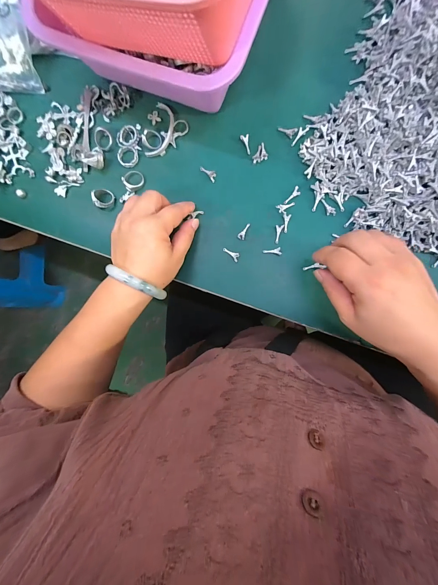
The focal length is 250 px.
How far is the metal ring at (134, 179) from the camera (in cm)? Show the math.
Opposite edges: (121, 181), (144, 181)
Real size ≈ 2.8 cm
Size in pixels = 144 - 121 = 23 px
Distance from the camera = focal length * real size / size in pixels = 250 * 2.8 / 23 = 30.4 cm
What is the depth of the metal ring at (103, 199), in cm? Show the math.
Opposite edges: (91, 199), (115, 199)
Real size ≈ 3.0 cm
Size in pixels = 115 - 91 = 24 px
Distance from the camera = focal length * real size / size in pixels = 250 * 3.0 / 24 = 31.2 cm
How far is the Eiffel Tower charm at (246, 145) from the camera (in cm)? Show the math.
Opposite edges: (246, 134), (249, 156)
Real size ≈ 2.6 cm
Size in pixels = sqrt((249 - 246)^2 + (156 - 134)^2) = 22 px
Distance from the camera = focal length * real size / size in pixels = 250 * 2.6 / 22 = 29.5 cm
